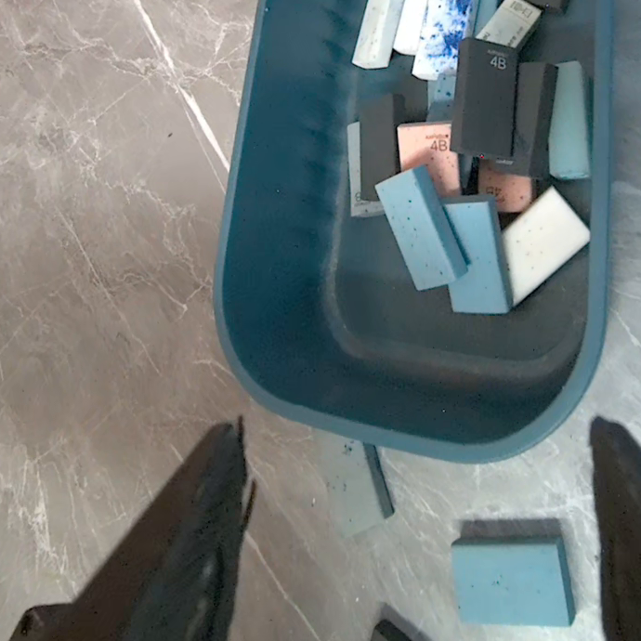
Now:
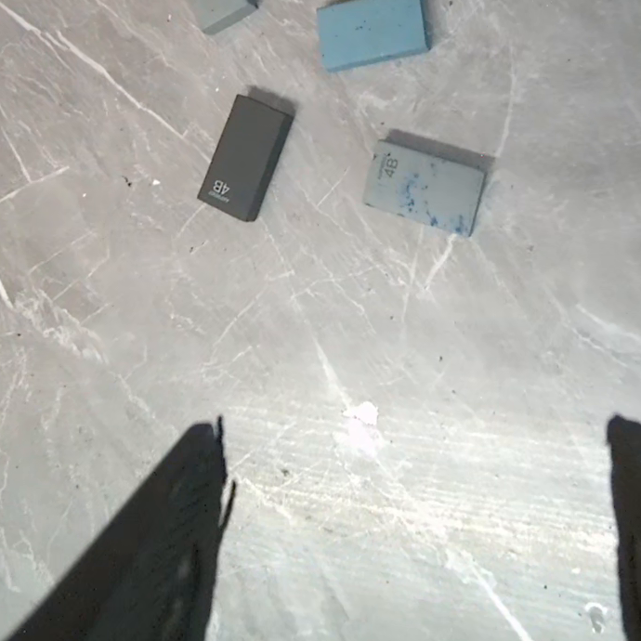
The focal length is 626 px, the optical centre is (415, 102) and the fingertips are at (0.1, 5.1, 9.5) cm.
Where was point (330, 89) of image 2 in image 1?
[469, 634]
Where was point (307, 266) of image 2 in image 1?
out of view
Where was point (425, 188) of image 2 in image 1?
out of view
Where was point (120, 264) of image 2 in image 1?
out of view
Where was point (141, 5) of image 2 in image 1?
[288, 480]
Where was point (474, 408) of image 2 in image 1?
out of view
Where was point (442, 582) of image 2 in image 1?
out of view
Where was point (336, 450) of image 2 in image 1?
out of view
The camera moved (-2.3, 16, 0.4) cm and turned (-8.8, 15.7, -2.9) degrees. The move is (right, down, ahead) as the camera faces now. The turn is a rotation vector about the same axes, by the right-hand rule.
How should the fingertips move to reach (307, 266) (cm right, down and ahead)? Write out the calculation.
Match in image 1: out of view, so can't triangulate
Estimated depth: about 25.7 cm
Right of the camera: about -4.5 cm
Down from the camera: about 6.3 cm
From the fingertips = (right, down, depth) - fingertips = (-4.5, 6.3, 25.7) - (0.1, 5.1, 9.5) = (-4.6, 1.2, 16.2) cm
If I closed now, would that point be between the fingertips? no
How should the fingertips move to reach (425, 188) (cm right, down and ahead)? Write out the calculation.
Match in image 1: out of view, so can't triangulate
Estimated depth: about 24.2 cm
Right of the camera: about 0.4 cm
Down from the camera: about 3.1 cm
From the fingertips = (right, down, depth) - fingertips = (0.4, 3.1, 24.2) - (0.1, 5.1, 9.5) = (0.3, -2.0, 14.7) cm
If I closed now, would that point be between the fingertips? no
